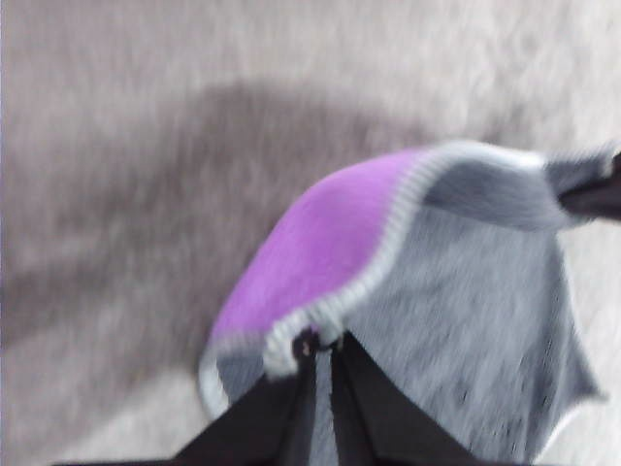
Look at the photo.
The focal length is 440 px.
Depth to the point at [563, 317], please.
It's about 10.7 in away.
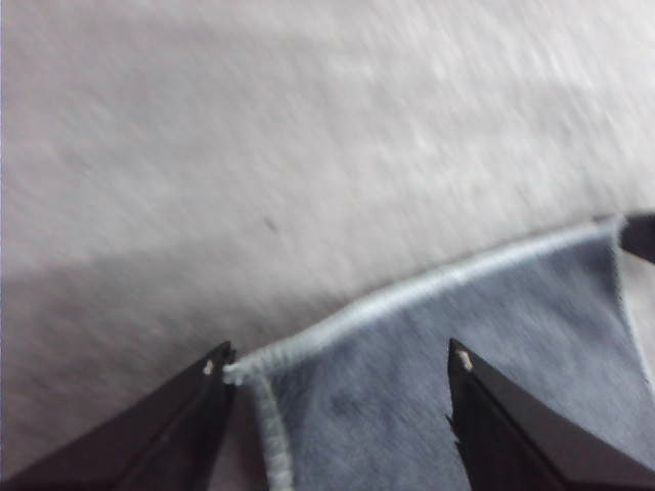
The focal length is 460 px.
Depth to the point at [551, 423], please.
It's about 3.3 in away.
